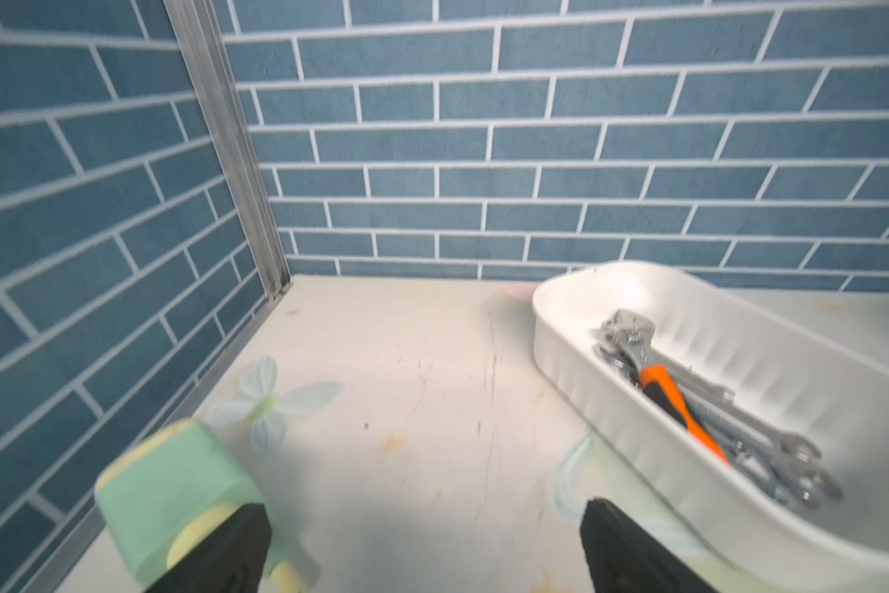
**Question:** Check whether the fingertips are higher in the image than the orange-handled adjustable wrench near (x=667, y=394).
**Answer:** No.

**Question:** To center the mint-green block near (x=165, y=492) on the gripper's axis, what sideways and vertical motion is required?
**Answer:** The alignment correction needed for the mint-green block near (x=165, y=492) in gripper coordinates is 12.5 centimeters to the left and 5.5 centimeters down.

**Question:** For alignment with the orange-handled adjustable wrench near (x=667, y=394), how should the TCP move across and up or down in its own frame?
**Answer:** It's 20.0 centimeters to the right and 8.9 centimeters down.

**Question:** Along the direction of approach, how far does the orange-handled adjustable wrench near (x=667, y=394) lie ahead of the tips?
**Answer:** Something like 15.4 centimeters.

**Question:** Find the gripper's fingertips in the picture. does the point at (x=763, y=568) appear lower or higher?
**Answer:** The point at (x=763, y=568) is lower in the picture.

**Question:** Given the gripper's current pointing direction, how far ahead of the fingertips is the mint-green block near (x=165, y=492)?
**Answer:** 4.4 centimeters more.

